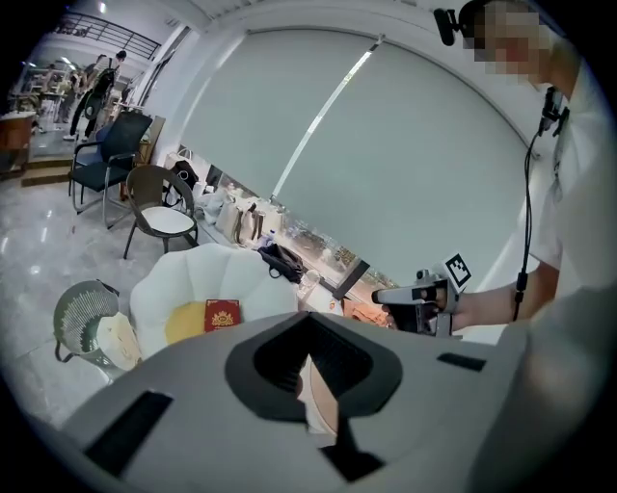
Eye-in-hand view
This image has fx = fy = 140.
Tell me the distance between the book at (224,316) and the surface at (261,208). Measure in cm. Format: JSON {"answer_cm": 89.3}
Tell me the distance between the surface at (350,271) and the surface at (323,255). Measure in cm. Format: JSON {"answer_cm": 48.1}
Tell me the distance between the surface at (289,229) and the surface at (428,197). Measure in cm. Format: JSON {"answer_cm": 125.5}
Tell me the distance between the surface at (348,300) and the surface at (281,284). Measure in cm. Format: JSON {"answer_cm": 60.7}
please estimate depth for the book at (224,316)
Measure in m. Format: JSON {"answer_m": 0.623}
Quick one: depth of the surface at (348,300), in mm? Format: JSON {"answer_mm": 1078}
